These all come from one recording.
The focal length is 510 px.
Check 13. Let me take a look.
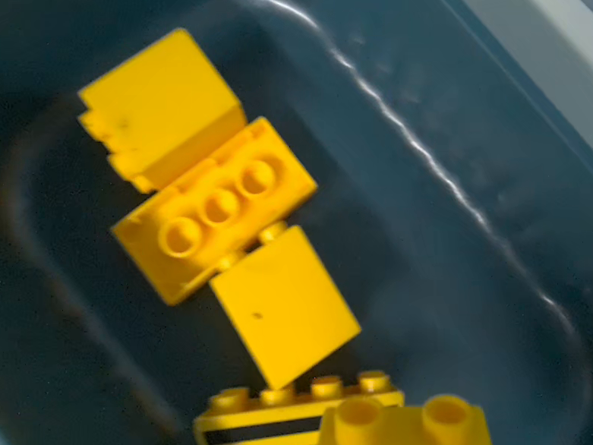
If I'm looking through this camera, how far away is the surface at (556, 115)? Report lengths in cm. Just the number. 15.0
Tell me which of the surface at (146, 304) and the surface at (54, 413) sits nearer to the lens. surface at (54, 413)
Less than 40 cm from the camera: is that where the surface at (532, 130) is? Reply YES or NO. YES
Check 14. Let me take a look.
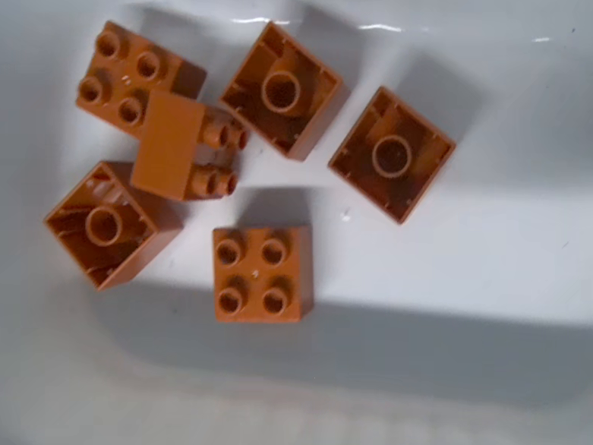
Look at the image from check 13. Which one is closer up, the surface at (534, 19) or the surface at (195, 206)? surface at (195, 206)
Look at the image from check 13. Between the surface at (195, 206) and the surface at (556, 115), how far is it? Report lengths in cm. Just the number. 12.7
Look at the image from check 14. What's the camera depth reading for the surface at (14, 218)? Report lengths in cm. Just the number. 20.9
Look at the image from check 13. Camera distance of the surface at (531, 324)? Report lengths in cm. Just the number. 19.6
